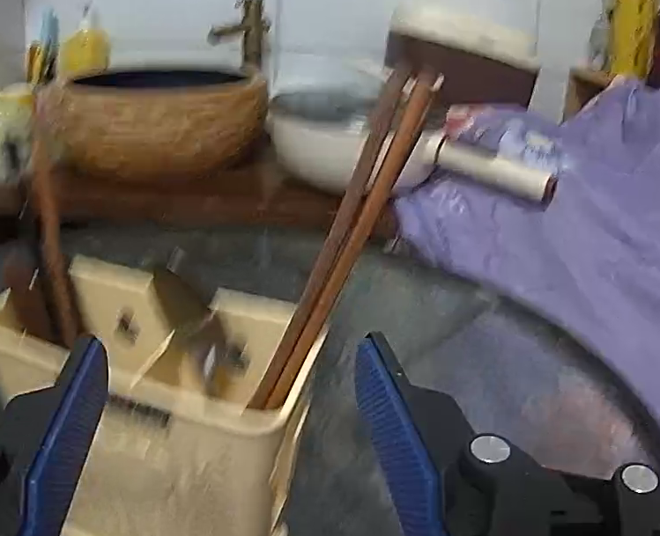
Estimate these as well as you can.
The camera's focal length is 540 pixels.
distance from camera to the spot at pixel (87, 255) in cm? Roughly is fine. Looks like 59 cm.
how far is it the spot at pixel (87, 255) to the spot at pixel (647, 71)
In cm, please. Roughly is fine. Somewhere around 103 cm.
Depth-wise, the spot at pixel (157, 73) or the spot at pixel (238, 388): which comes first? The spot at pixel (238, 388) is closest.
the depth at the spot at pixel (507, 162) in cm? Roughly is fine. Around 72 cm.
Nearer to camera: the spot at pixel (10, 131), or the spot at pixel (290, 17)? The spot at pixel (10, 131) is closer to the camera.
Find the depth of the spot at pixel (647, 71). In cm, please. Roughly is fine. Depth: 88 cm.
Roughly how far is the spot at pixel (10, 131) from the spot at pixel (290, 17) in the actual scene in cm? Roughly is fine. That's roughly 62 cm.
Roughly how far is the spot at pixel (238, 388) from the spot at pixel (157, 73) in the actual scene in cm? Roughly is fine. Around 91 cm.
